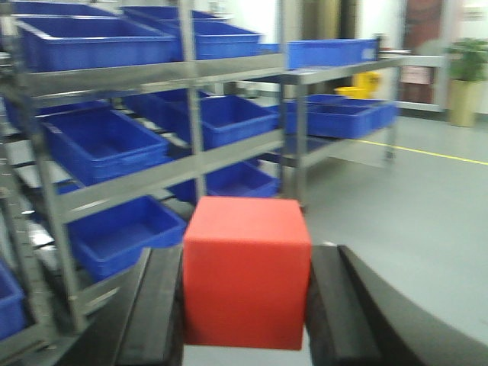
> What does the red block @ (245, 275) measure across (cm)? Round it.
3 cm
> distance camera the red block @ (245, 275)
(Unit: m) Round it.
0.10 m
